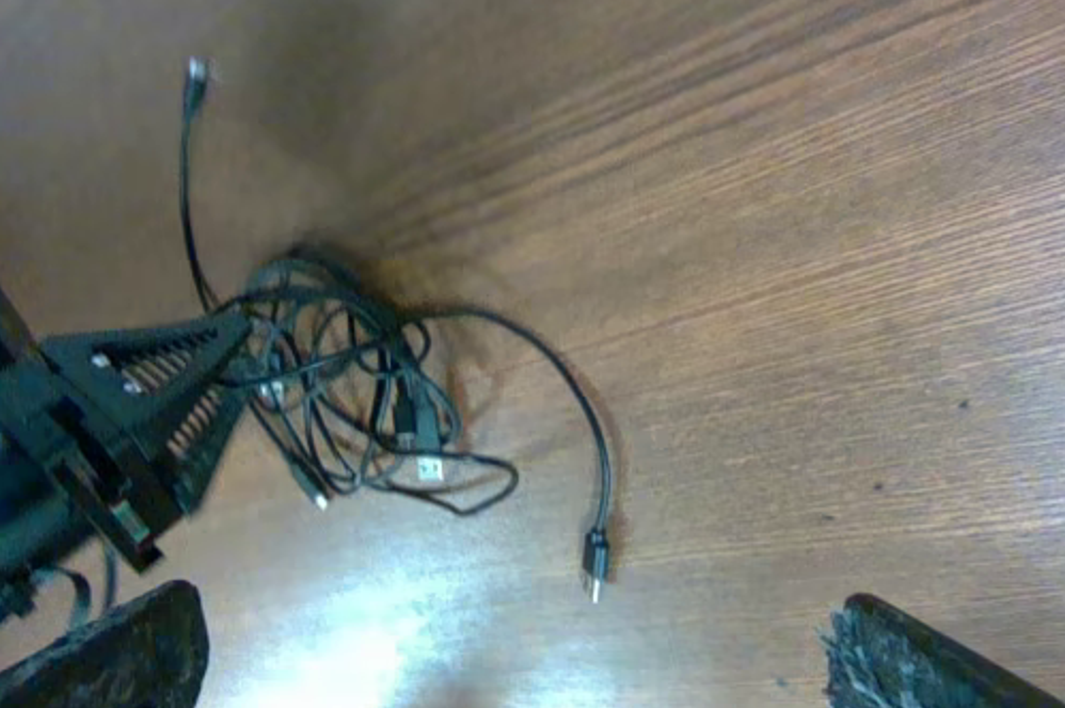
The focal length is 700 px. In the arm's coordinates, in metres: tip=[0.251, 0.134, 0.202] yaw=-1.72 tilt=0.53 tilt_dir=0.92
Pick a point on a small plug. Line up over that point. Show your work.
Small plug: pixel (596, 540)
Where the gripper would land: (769, 373)
Error right in the picture ≈ -0.072 m
Error up in the picture ≈ -0.087 m
Picture right, in the arm's axes = (cos(yaw), sin(yaw)) = (cos(-1.72), sin(-1.72)) = (-0.149, -0.989)
Picture up, in the arm's axes = (-sin(yaw), cos(yaw)) = (0.989, -0.149)
Move = error right * picture right + error up * picture up = -0.072 * (-0.149, -0.989) + (-0.087) * (0.989, -0.149) = (-0.075, 0.084) m
New position = tip + move = (0.251, 0.134) + (-0.075, 0.084) = (0.176, 0.218) m
Length of the move = sqrt((-0.075)^2 + 0.084^2) = 0.113 m
Already lined up (within 0.02 m)? 0.113 >= 0.02, so no
